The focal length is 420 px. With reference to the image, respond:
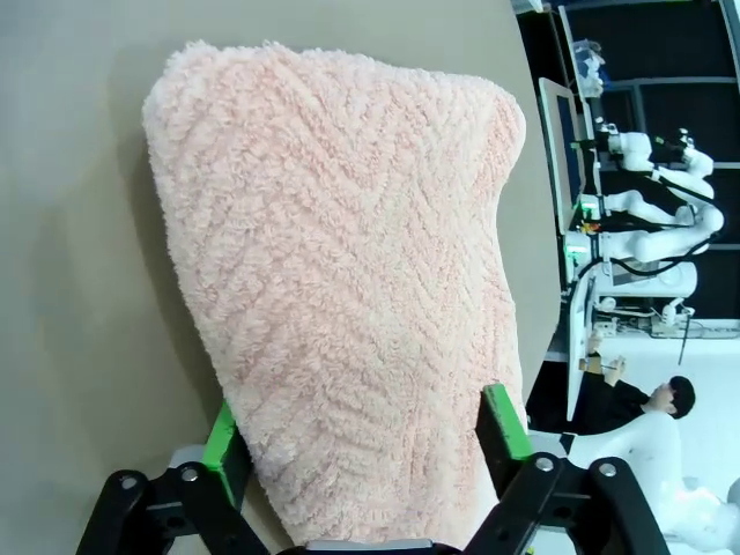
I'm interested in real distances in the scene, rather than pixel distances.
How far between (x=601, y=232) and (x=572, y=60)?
2.465 metres

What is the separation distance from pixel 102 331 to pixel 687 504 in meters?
0.822

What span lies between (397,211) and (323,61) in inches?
1.92

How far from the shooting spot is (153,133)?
88 millimetres

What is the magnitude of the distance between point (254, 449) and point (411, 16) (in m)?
0.293

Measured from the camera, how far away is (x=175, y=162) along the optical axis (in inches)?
3.53

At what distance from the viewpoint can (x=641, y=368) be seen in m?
3.506

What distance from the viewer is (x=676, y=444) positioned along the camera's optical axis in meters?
0.556

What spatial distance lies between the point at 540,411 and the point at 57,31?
2221 millimetres

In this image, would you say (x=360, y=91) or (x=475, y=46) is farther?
(x=475, y=46)

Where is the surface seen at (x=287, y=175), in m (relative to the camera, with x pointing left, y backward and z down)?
(0.019, -0.096, -0.026)

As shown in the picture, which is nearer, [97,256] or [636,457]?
[97,256]

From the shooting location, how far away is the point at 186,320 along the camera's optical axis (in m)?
0.132

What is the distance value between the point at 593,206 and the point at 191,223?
2.469 m

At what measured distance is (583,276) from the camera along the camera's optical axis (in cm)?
172.8

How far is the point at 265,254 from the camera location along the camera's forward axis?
3.90 inches

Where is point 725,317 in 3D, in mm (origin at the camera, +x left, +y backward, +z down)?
(-3662, -3175, 342)

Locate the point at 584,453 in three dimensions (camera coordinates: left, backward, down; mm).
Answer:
(-363, -601, 285)

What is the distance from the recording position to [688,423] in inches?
102.96

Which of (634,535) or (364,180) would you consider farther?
(364,180)

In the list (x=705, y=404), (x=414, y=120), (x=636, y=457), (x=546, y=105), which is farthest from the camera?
(x=705, y=404)

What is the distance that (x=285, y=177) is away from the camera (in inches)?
3.78

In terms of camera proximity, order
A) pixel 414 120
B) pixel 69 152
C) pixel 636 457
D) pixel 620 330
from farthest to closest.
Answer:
pixel 620 330 > pixel 636 457 > pixel 414 120 > pixel 69 152
